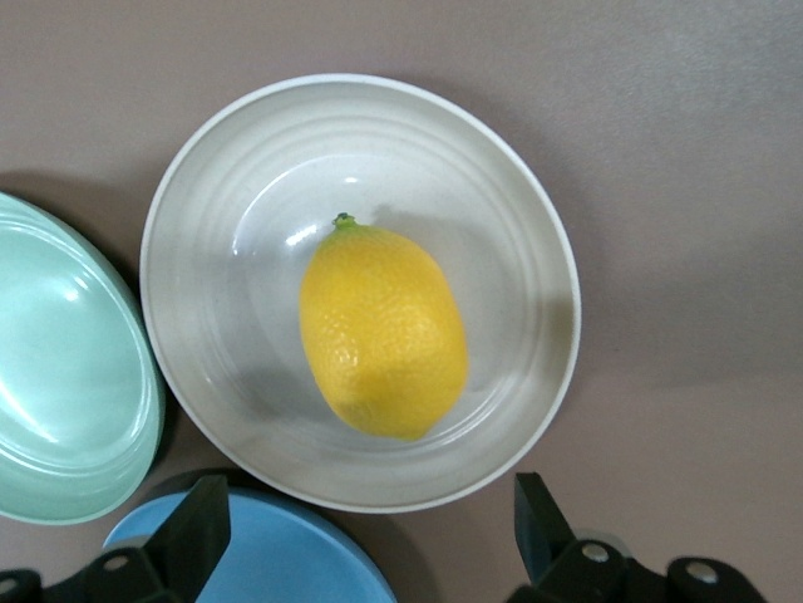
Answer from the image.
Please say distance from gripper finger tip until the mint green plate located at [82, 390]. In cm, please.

21 cm

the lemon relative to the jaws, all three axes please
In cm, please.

right: 0 cm, up: 5 cm, forward: 1 cm

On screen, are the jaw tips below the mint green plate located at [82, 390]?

yes

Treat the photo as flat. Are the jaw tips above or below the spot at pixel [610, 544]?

above

